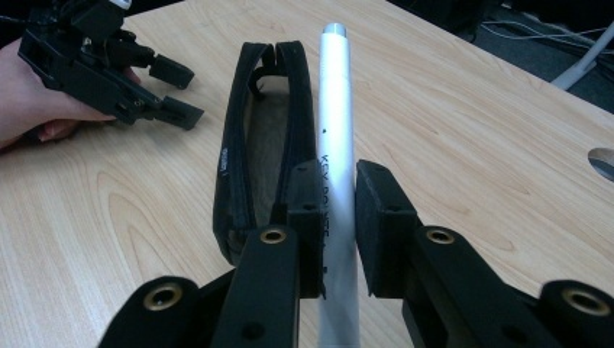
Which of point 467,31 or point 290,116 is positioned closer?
point 290,116

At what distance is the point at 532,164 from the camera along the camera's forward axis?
307 millimetres

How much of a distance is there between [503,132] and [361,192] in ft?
1.021

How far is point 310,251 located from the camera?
0.078 meters

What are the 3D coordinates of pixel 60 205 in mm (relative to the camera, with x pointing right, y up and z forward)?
(-199, -26, 253)

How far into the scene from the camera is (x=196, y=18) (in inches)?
17.50

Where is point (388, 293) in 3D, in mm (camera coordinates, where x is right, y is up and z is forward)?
(21, -31, 81)

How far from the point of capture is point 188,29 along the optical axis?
0.426 metres

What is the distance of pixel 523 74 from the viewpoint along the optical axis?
0.401 m

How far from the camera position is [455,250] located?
0.220ft

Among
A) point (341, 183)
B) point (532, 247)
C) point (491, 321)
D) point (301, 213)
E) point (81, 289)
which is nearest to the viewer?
point (491, 321)

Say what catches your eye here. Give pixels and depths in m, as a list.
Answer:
- silver pen (333, 131): 0.107 m

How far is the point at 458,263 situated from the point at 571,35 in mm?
2174

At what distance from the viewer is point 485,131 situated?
0.332 meters

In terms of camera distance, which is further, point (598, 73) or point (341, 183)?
point (598, 73)

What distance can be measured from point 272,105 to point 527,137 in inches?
10.70

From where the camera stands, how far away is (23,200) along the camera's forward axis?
0.253 m

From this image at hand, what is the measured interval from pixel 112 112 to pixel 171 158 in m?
0.061
